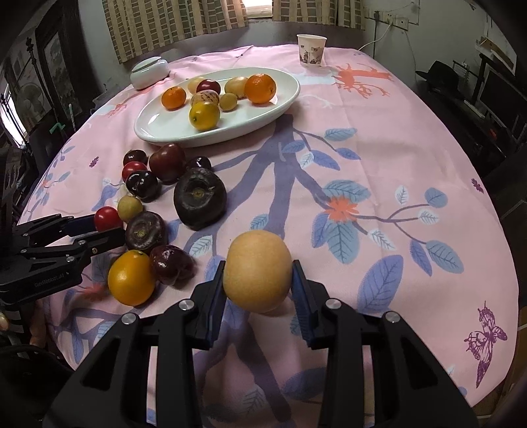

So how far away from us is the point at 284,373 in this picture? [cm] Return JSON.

{"estimate_cm": 8.7}

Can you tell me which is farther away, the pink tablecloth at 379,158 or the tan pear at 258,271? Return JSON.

{"estimate": "pink tablecloth"}

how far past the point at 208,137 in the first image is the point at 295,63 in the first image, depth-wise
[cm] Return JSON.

{"estimate_cm": 20.7}

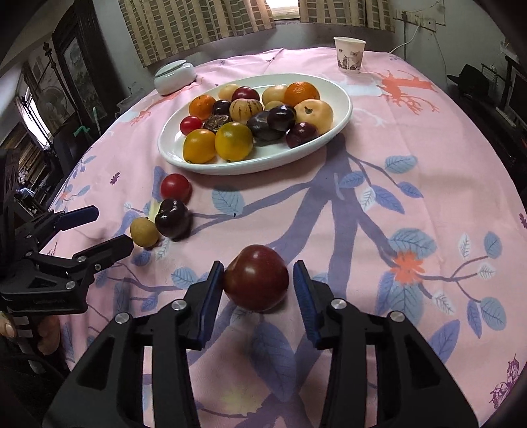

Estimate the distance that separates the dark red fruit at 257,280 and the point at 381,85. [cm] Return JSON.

{"estimate_cm": 38.6}

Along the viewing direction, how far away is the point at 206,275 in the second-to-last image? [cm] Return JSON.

{"estimate_cm": 14.2}

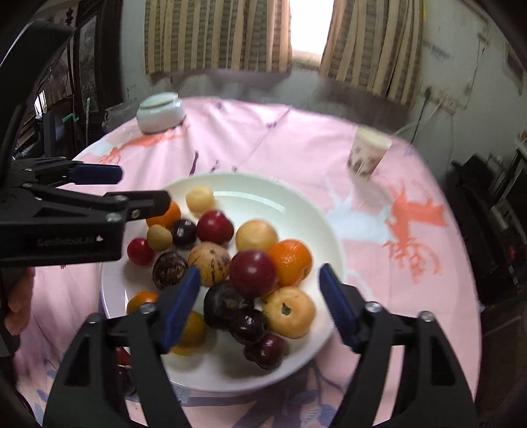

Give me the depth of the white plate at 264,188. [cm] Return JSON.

{"estimate_cm": 26.6}

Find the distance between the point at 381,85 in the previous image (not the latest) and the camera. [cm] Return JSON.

{"estimate_cm": 26.6}

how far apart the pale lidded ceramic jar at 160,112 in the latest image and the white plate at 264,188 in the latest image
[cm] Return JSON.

{"estimate_cm": 36.4}

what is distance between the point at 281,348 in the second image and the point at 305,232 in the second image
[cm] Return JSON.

{"estimate_cm": 8.6}

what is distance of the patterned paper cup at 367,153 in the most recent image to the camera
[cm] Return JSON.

{"estimate_cm": 29.8}

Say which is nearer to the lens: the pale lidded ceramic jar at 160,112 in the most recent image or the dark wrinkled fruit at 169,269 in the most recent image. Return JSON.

{"estimate": "dark wrinkled fruit"}

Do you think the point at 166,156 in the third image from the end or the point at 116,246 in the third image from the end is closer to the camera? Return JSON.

{"estimate": "point at 116,246 in the third image from the end"}

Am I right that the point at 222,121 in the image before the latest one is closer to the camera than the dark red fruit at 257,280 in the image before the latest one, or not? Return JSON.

{"estimate": false}

